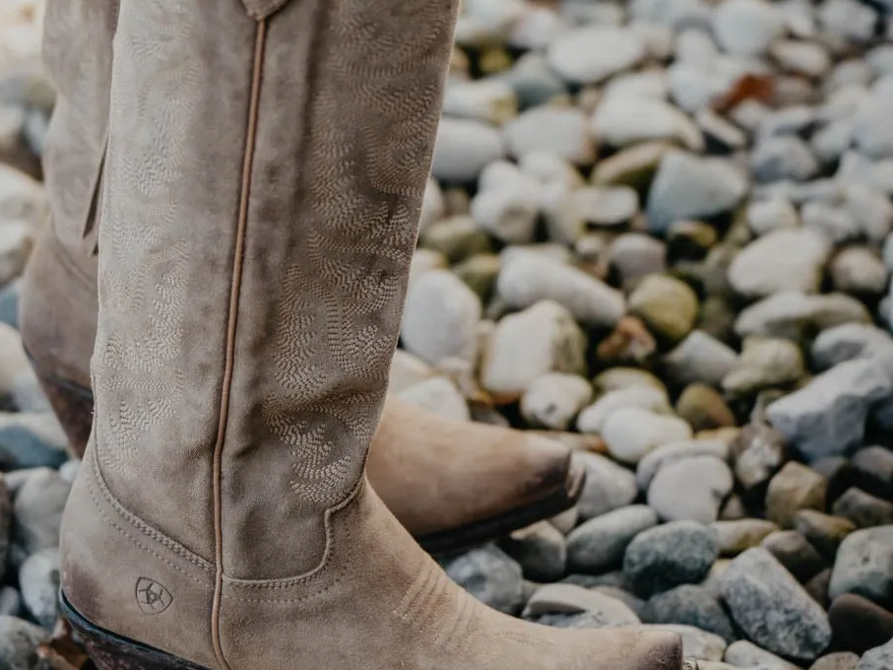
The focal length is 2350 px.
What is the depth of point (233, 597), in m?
1.08
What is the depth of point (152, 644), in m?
1.10
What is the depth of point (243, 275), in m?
0.99
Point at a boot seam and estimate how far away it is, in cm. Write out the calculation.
Pixel: (232, 322)
Edges: (217, 658), (259, 20)
Span in the image = sqrt((259 - 217)^2 + (658 - 20)^2) = 639 px
Physical span ≈ 26.1 cm
Distance = focal length * physical span / span in the image = 2350 * 26.1 / 639 = 96.0 cm
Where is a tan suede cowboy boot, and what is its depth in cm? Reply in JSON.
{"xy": [294, 298], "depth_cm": 100.3}
